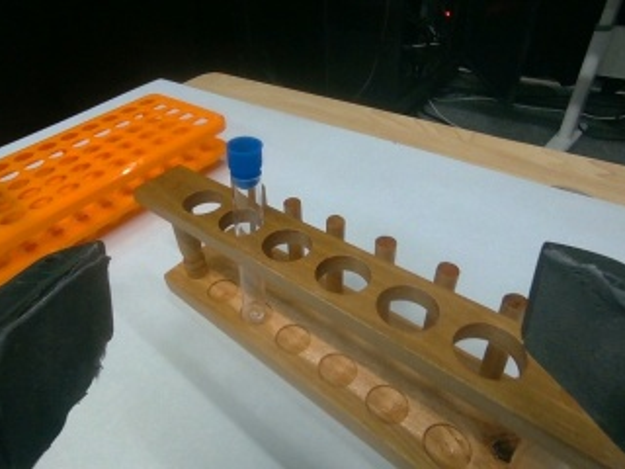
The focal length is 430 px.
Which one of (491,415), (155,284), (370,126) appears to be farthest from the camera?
(370,126)

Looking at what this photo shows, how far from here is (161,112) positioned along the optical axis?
1.346 ft

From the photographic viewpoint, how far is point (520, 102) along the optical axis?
1922mm

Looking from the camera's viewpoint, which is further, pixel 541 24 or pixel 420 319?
pixel 541 24

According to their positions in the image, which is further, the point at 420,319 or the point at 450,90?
the point at 450,90

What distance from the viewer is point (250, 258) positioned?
0.188 metres

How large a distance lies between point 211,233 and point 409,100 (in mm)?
1749

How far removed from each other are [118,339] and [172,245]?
90 millimetres

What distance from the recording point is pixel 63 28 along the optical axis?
1.004 metres

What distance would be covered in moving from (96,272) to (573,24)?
89.00 inches

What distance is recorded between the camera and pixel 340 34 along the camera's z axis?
1576 mm

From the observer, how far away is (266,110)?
51.0 centimetres

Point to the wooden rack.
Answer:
(348, 333)

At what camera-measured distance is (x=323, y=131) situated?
45.7 centimetres

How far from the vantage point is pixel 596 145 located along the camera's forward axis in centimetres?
159.2

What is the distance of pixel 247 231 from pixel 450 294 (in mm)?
96

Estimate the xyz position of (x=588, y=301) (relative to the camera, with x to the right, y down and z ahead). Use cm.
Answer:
(4.7, 1.1, 7.6)

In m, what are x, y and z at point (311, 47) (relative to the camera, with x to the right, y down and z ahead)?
(-0.007, -0.731, 1.665)
